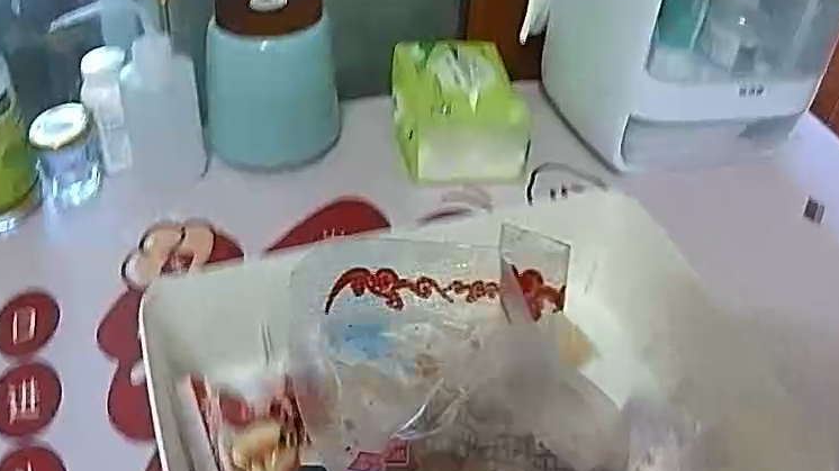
**Find a white tray and give the pixel. Answer "not visible" if you can't see it.**
(721, 404)

**How much is the width of the green tissue pack, in mm? Roughly is fine. Answer "not visible" if you can't see it.**
111 millimetres

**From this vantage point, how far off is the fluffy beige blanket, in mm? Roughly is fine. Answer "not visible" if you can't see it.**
not visible

**If I'm looking through this camera, how far away is the teal canister, in mm? Roughly is fine. Answer "not visible" if you can't see it.**
489 millimetres

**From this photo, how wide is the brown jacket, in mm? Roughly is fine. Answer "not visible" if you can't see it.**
not visible

